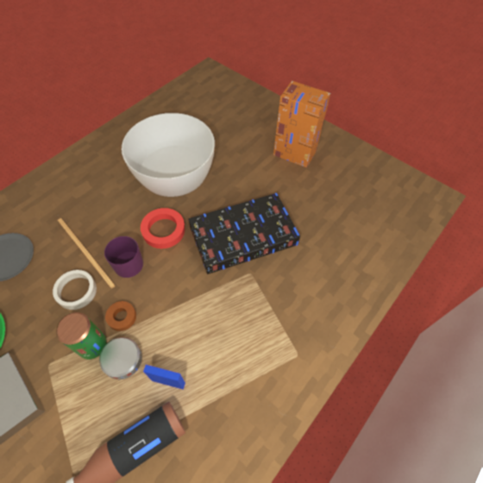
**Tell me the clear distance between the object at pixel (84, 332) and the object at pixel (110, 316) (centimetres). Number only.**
2.0

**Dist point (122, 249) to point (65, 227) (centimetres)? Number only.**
18.6

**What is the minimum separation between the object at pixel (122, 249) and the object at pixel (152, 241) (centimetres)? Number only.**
3.6

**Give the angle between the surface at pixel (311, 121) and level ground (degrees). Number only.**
90

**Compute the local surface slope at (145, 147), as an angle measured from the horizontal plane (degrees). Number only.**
70

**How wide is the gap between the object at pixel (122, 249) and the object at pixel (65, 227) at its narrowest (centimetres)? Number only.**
2.0

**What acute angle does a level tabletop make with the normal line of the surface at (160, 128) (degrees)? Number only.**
13

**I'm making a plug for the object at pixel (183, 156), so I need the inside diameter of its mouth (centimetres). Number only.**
24.8

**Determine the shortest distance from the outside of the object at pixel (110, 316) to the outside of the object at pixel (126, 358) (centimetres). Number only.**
2.4

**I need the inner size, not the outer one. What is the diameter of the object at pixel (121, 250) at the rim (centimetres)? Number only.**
7.7

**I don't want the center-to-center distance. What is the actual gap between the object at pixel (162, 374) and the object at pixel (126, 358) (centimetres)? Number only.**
3.6

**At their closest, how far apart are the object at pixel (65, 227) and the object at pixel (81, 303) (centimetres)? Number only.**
2.0

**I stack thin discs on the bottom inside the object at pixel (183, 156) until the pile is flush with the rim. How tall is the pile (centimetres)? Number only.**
10.2

